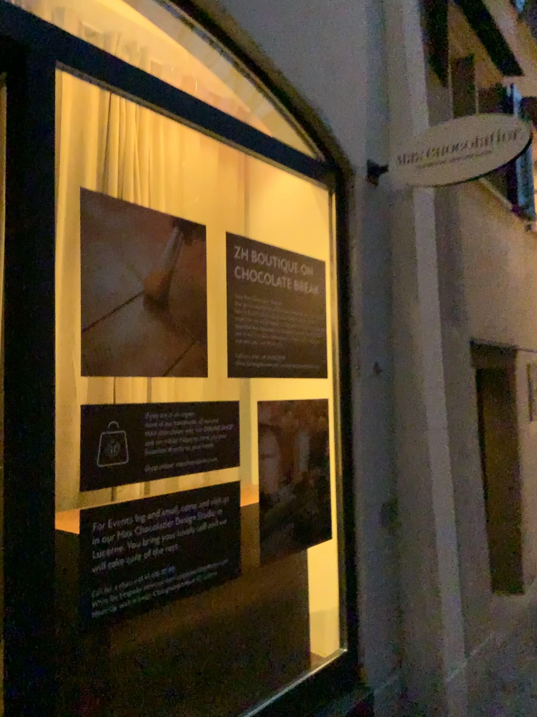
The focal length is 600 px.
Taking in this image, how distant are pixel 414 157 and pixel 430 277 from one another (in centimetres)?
63

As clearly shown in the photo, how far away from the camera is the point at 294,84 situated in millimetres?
2396

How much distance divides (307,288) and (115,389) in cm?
93

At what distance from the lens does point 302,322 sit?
2.48 meters

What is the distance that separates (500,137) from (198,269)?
1.40 metres

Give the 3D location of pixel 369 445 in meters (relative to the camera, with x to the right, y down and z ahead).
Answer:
(0.47, 0.43, 2.74)

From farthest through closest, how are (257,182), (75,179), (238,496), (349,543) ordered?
(257,182), (349,543), (75,179), (238,496)

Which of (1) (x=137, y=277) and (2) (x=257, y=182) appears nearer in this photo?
(1) (x=137, y=277)

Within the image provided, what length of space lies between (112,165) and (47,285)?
1149mm

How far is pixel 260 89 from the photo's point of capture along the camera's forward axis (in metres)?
2.36

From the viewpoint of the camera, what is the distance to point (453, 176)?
8.47ft

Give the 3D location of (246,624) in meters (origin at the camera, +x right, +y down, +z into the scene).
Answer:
(-0.08, 1.00, 2.17)

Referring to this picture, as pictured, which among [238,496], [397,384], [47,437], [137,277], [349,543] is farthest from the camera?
[397,384]

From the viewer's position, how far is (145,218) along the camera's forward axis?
184 centimetres

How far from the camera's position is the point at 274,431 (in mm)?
2277

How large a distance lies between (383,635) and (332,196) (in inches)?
79.3

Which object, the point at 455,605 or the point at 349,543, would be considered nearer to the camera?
the point at 349,543

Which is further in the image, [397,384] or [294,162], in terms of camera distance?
[397,384]

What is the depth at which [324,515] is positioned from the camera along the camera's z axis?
8.30ft

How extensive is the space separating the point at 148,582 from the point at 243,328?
911 mm

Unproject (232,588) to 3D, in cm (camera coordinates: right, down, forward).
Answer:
(-12, 84, 212)

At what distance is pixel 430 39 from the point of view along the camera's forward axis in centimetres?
327

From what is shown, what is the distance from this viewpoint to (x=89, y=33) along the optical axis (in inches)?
95.5
